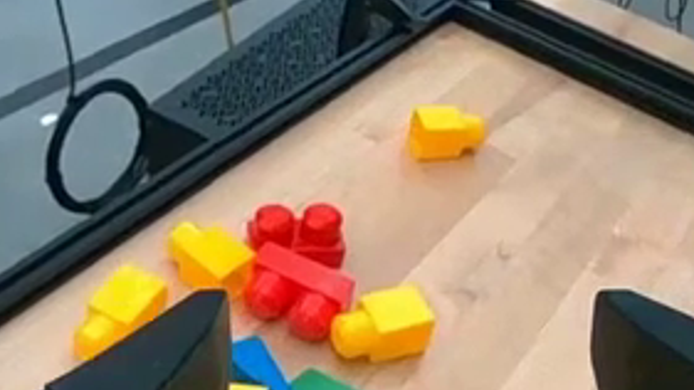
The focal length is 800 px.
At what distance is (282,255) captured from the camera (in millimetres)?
502

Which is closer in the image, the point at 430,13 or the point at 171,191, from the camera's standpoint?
the point at 171,191

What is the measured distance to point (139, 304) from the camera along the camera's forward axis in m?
0.459

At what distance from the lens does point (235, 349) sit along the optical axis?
0.449 metres

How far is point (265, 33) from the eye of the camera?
1242 mm

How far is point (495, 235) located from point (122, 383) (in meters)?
0.534

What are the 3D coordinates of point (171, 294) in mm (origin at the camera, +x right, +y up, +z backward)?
(-110, -63, -501)

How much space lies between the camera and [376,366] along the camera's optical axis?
0.491 meters

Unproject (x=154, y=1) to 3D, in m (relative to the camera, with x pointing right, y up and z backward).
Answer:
(-0.555, 0.557, -2.298)

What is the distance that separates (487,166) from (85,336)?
351 millimetres

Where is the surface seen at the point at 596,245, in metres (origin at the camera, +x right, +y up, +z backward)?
(0.186, -0.038, -0.601)

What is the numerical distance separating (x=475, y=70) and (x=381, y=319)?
1.170 ft

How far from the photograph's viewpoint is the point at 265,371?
1.443 ft

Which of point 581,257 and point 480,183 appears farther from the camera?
point 480,183

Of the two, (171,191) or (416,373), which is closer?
(416,373)

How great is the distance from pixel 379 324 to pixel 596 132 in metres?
0.341

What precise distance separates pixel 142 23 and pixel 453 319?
6.156ft

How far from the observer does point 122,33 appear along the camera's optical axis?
7.091 feet

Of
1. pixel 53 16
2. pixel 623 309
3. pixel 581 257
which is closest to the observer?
pixel 623 309

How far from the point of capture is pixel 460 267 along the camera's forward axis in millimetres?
563

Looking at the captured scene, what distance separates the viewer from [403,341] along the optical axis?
48.3 cm

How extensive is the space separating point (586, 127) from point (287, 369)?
0.381 m

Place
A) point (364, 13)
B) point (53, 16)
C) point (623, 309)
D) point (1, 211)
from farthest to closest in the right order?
point (53, 16) > point (1, 211) > point (364, 13) > point (623, 309)
